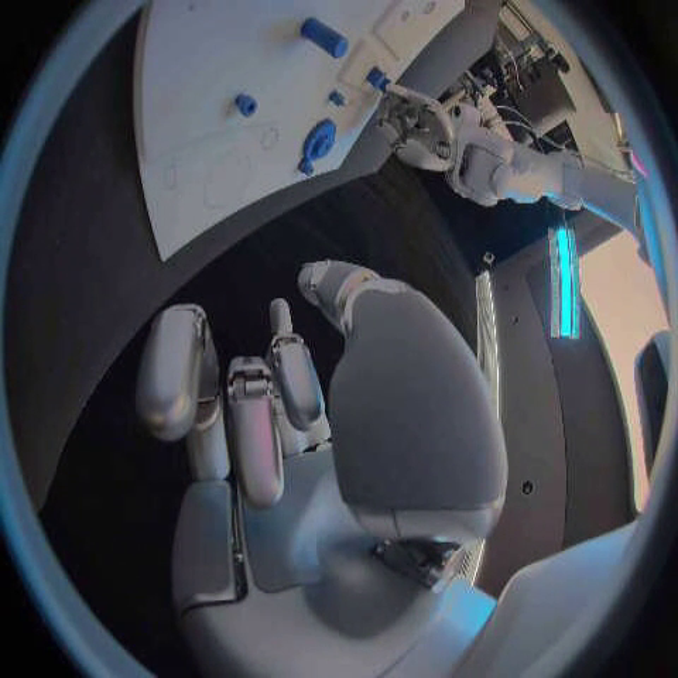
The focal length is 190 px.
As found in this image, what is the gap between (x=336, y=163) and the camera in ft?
1.183

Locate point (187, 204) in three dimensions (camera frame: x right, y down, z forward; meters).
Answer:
(-0.147, -0.106, 0.138)

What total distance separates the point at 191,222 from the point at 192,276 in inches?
4.26

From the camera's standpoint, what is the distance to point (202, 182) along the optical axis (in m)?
0.137

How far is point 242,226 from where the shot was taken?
0.963 ft

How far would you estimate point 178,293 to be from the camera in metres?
0.228

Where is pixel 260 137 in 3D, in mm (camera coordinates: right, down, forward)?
(-80, -173, 153)

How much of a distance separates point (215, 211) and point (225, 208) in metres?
0.016

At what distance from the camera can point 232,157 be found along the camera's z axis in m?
0.145

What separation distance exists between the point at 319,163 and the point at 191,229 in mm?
254

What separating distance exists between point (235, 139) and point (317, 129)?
129 millimetres

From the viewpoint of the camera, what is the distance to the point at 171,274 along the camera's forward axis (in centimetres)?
20.1

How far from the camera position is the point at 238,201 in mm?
206

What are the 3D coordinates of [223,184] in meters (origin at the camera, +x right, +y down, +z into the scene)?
(-0.122, -0.136, 0.164)

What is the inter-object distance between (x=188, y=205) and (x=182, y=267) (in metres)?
0.108

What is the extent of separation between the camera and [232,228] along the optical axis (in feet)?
0.911

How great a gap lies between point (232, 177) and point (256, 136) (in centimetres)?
4.5

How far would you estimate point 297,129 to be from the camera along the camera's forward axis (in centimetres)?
18.3
